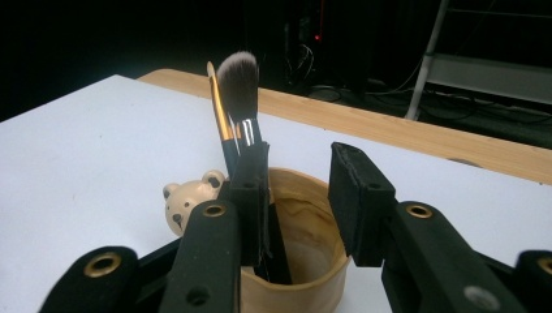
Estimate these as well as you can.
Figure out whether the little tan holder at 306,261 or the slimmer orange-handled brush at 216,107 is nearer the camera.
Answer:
the slimmer orange-handled brush
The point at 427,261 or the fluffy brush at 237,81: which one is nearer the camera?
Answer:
the point at 427,261
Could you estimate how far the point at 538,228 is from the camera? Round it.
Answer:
0.21 m
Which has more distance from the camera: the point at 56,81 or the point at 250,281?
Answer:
the point at 56,81
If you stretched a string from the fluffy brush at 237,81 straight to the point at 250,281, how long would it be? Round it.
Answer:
0.09 m
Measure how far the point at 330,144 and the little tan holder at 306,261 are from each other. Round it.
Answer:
0.15 m
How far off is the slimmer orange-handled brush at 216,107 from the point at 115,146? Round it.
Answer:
0.24 m
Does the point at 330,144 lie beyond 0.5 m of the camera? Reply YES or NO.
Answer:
NO
